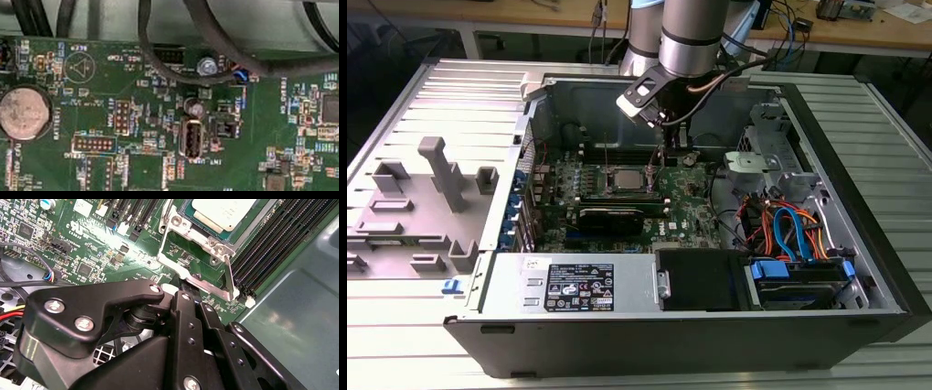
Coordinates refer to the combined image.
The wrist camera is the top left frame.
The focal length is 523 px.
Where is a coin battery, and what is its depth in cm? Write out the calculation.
Position in the image: (22, 112)
Edges: (23, 85), (23, 141)
Apparent size = 141 − 85 = 56 px
Actual size ≈ 2.2 cm
Depth = focal length × actual size ÷ apparent size = 523 × 2.2 ÷ 56 = 20.5 cm
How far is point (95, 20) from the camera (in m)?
0.222
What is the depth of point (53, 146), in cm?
20.6
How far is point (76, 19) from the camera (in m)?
0.223
